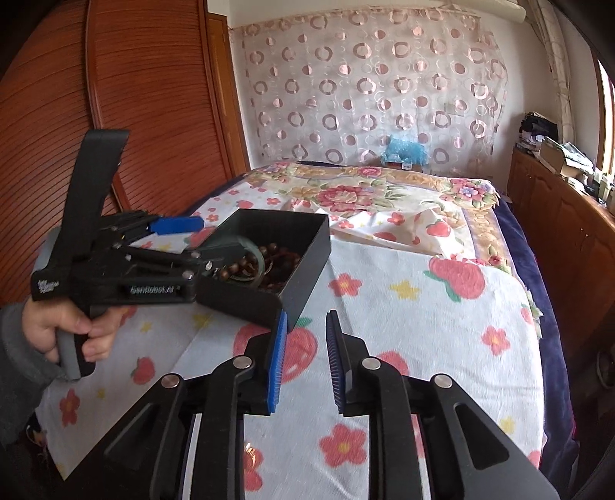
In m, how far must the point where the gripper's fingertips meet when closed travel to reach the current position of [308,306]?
0.111

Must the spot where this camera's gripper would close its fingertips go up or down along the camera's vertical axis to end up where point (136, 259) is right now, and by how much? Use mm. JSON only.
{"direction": "up", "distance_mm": 36}

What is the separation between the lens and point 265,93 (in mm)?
1775

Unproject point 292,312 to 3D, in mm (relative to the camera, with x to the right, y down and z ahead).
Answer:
(-12, 48, 210)

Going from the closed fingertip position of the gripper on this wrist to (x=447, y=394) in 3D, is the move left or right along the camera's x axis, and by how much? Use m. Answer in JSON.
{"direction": "right", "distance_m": 0.043}

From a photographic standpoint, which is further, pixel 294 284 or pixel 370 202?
pixel 370 202

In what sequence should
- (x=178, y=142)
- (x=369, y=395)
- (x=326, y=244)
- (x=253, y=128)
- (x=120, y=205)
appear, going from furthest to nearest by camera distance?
(x=253, y=128) → (x=178, y=142) → (x=120, y=205) → (x=326, y=244) → (x=369, y=395)

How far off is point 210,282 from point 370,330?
155 mm

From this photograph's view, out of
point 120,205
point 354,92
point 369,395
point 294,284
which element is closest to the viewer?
point 369,395

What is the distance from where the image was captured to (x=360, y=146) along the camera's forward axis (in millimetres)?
1843

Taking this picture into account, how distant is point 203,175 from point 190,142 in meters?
0.210

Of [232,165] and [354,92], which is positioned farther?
[354,92]

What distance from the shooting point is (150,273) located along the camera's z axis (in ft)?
0.398

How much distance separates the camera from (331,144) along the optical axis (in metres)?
1.916

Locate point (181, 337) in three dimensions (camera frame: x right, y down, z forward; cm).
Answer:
(-13.5, 8.5, 22.0)

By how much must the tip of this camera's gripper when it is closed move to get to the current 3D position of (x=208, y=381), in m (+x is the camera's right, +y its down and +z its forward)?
(-0.032, 0.003, -0.065)

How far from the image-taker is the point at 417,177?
1121 mm

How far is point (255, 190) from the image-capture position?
1.142 metres

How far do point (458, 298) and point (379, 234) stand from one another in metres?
0.598

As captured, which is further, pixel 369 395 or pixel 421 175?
pixel 421 175

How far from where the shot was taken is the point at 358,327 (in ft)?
0.695

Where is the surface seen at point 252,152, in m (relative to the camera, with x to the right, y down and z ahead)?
(-0.554, -1.099, 2.216)

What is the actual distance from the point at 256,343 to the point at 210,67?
1.471 metres

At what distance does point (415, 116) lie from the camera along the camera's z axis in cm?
150.6

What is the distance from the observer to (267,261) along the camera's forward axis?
0.274m

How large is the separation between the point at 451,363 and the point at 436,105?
1976mm
